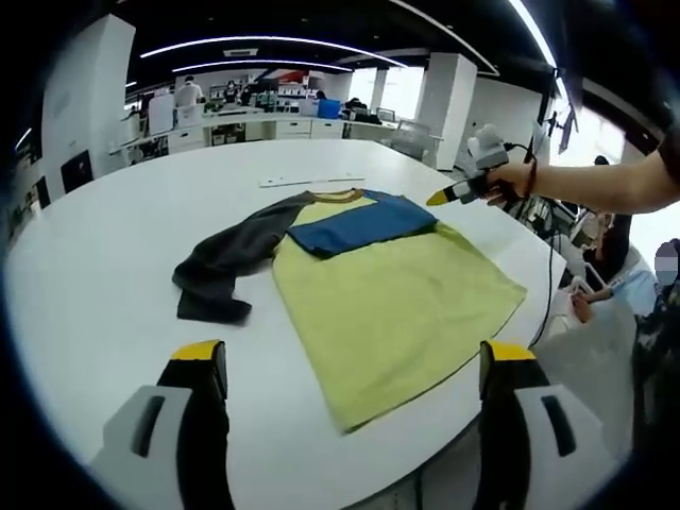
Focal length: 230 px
**Question:** i need the depth for the spot at pixel <176, 203>
**Answer:** 0.40 m.

**Question:** For my depth test, please say which of the spot at pixel <400, 87> and the spot at pixel <166, 215> is the farther object.
**Answer:** The spot at pixel <400, 87>.

**Question:** How far back from the lens is the spot at pixel <473, 96>?
**Answer:** 3.40 m.

